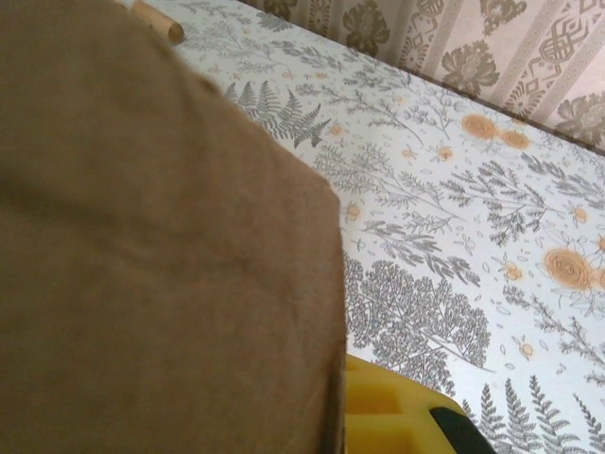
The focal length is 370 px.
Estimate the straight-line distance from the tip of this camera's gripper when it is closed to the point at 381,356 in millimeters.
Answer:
192

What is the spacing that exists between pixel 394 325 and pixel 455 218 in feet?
0.410

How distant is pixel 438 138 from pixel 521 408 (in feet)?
0.874

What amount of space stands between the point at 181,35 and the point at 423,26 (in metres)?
0.299

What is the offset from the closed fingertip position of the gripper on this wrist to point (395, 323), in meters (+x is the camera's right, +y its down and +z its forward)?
(0.068, 0.038, 0.189)

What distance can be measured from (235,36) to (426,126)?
27.7 centimetres

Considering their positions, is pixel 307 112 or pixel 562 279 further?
pixel 307 112

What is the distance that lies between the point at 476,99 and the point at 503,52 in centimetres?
6.3

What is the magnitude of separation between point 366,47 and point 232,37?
179 mm

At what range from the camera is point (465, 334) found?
11.06 inches

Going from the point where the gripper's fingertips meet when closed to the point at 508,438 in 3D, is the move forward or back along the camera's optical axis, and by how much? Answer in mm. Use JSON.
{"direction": "forward", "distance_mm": 150}

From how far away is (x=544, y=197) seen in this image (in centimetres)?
36.3

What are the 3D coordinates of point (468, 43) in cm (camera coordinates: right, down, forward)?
(18.6, -20.9, 41.7)

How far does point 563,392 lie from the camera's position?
26.2cm

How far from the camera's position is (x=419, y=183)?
362 mm

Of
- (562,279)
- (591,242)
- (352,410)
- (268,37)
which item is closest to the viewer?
(352,410)

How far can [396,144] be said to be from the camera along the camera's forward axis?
391 mm

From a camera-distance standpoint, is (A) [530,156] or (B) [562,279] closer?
(B) [562,279]

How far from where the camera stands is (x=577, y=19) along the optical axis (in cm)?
35.0

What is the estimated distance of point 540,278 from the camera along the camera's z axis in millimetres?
312

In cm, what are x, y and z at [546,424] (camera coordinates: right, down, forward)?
(16.5, 13.5, 24.9)

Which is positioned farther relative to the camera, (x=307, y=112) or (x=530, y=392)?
(x=307, y=112)

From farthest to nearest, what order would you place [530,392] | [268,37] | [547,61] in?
[268,37], [547,61], [530,392]

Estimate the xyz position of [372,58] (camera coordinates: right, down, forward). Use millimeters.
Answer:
(88, -219, 478)

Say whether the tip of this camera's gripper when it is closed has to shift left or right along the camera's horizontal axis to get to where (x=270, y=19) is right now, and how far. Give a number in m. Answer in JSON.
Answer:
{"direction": "left", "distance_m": 0.050}

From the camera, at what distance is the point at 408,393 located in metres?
0.070

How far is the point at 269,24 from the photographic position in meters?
0.507
